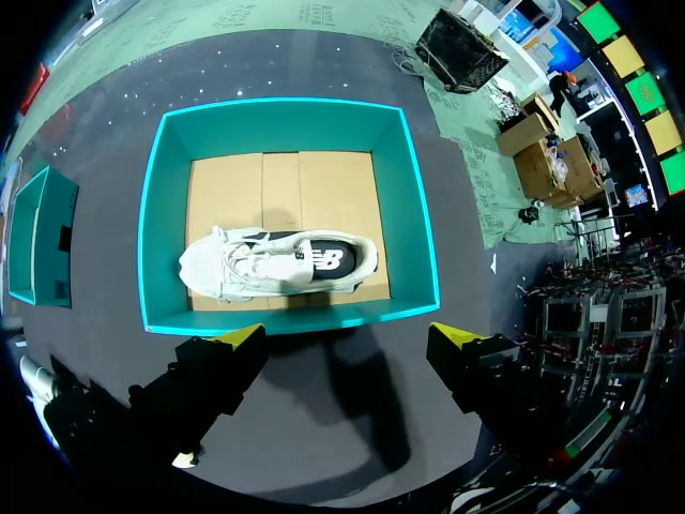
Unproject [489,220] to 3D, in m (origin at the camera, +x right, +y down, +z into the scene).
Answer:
(1.104, -0.206, 1.505)

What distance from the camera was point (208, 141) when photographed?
0.300 meters

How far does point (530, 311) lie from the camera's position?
5.002 ft

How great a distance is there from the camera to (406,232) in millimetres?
330

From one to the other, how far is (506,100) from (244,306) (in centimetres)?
358.8

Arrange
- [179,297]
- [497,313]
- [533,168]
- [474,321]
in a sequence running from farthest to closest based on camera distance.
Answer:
[533,168], [497,313], [474,321], [179,297]

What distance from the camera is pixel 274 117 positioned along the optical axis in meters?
0.287

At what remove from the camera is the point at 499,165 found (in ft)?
5.485

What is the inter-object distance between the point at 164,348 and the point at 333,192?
1.411ft

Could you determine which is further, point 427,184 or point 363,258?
point 427,184

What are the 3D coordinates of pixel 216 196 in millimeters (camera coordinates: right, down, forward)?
(-225, -87, 340)

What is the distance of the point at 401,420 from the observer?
36.5 cm

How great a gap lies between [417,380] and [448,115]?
2.001 meters

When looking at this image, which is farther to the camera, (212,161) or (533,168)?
(533,168)

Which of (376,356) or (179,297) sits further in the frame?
(376,356)

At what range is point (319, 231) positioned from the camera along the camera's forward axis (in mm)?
291

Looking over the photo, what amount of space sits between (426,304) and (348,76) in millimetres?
1785

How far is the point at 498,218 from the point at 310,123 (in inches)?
69.64

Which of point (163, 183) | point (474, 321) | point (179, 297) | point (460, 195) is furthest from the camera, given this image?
point (460, 195)

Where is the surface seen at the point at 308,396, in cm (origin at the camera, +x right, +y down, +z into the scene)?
(-6.8, 26.5, 33.3)

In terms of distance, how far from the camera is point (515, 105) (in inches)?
81.28

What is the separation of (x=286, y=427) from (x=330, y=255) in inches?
13.18

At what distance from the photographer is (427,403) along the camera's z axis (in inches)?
15.15
